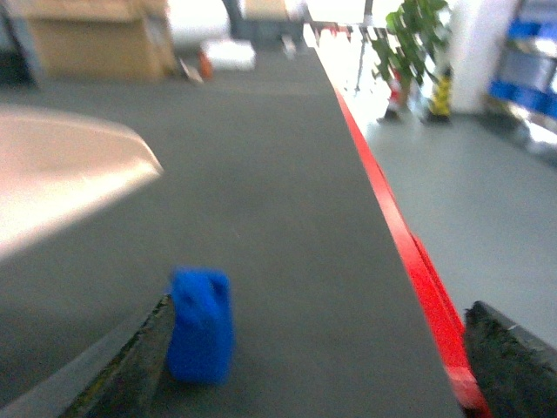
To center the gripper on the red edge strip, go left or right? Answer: right
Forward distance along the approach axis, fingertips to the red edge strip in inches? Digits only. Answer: 7.2
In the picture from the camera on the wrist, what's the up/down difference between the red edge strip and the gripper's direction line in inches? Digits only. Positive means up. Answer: -7.7
